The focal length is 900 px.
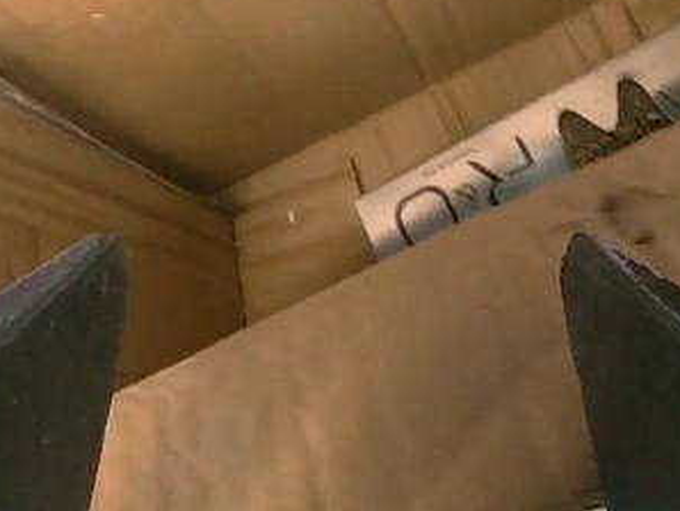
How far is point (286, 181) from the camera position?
0.410 m

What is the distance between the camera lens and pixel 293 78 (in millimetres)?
357

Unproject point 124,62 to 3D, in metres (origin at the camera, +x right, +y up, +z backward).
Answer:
(-0.076, 0.070, -0.315)

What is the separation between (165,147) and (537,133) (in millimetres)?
157

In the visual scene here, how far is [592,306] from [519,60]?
0.273 m

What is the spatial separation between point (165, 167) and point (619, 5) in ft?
0.692

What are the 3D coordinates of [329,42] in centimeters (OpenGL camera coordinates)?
(-0.2, 8.5, -34.3)

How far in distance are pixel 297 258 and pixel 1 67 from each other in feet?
0.506

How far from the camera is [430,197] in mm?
381

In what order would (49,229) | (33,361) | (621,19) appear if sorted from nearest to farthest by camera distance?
(33,361), (49,229), (621,19)

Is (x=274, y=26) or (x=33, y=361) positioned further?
(x=274, y=26)

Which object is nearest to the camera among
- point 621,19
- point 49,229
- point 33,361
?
point 33,361

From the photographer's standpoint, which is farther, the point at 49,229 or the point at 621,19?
the point at 621,19

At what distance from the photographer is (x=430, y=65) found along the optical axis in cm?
37.9

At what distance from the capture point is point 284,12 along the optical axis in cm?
31.9

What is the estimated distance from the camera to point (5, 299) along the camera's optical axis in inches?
4.46

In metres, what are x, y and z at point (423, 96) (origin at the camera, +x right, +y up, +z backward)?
(0.040, 0.073, -0.396)

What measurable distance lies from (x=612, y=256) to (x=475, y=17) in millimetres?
253

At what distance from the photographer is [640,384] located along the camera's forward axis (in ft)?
0.368

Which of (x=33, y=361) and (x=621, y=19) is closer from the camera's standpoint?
(x=33, y=361)

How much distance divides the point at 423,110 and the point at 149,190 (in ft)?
0.412

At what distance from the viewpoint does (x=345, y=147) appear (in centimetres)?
40.4

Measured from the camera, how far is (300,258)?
15.67 inches
